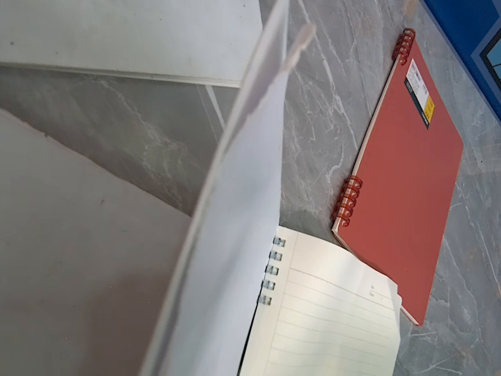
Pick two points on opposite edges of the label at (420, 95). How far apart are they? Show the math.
Real span ≈ 6.7 cm
Opposite edges: (408, 68), (431, 118)
Span in the image = sqrt((431 - 408)^2 + (118 - 68)^2) = 55 px
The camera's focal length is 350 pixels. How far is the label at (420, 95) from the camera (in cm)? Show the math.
Depth = focal length * real span / span in the image = 350 * 6.7 / 55 = 42.6 cm
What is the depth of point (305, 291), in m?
0.272
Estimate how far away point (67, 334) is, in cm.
16.4
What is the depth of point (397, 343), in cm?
36.5
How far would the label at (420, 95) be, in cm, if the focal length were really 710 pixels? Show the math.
Depth = focal length * real span / span in the image = 710 * 6.7 / 55 = 86.5 cm
